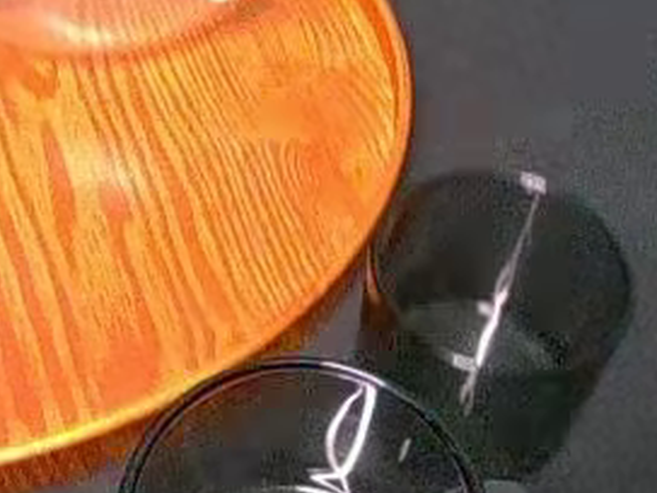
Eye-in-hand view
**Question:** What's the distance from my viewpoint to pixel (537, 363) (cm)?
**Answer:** I'd estimate 29 cm.

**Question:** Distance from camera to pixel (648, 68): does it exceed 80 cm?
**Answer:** Nope

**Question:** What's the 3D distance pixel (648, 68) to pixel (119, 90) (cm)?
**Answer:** Best guess: 21 cm.

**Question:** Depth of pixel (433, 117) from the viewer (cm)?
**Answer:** Approximately 35 cm.

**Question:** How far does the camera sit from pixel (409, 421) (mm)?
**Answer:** That's 188 mm.

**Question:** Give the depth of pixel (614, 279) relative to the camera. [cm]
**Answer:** Its depth is about 25 cm.

